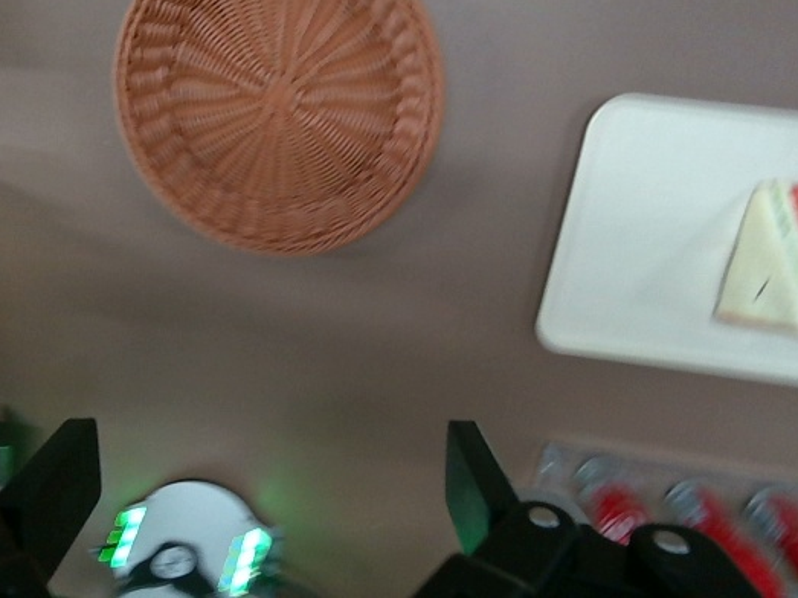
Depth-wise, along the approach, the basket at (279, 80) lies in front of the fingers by 17 inches.
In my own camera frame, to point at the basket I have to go up.
